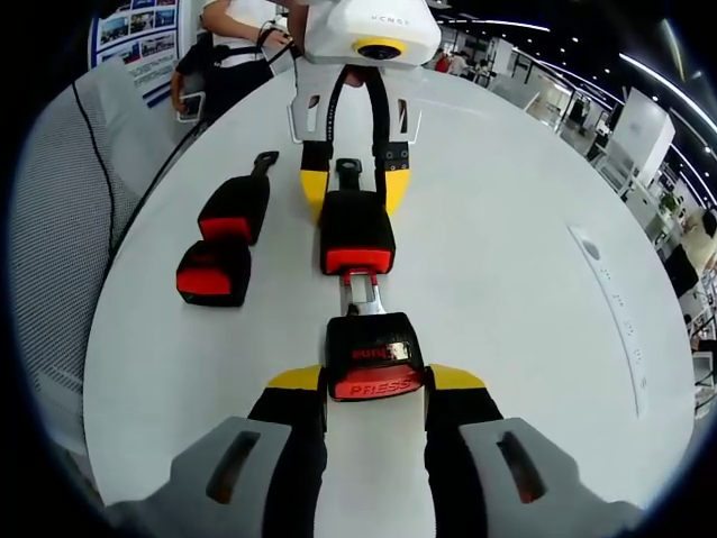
The distance of the surface at (x=188, y=329) from the surface at (x=478, y=226) is about 277 millimeters.
Along the camera's viewing axis, the surface at (x=188, y=329) is 136 millimeters out.
Out of the surface at (x=345, y=298) and the surface at (x=241, y=382), closest to the camera is the surface at (x=241, y=382).
The surface at (x=315, y=275) appears at a camera distance of 173 millimeters.
A string stretched from the surface at (x=315, y=275) to the surface at (x=345, y=298) would measure 29 millimeters.
distance from the surface at (x=332, y=174) to the surface at (x=413, y=285) is roughly 160 millimeters
Comparing the surface at (x=478, y=226) and the surface at (x=413, y=285), the more distant object is the surface at (x=478, y=226).
Along the camera's viewing axis, the surface at (x=332, y=174) is 253 millimeters out.
